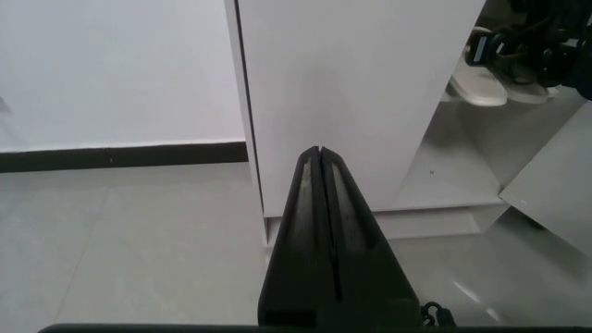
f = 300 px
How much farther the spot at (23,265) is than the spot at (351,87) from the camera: 10.1 inches.
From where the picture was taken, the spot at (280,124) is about 13.5 inches away.
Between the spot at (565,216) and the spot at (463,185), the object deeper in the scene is the spot at (463,185).
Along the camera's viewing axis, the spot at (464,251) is 23.7 inches out.
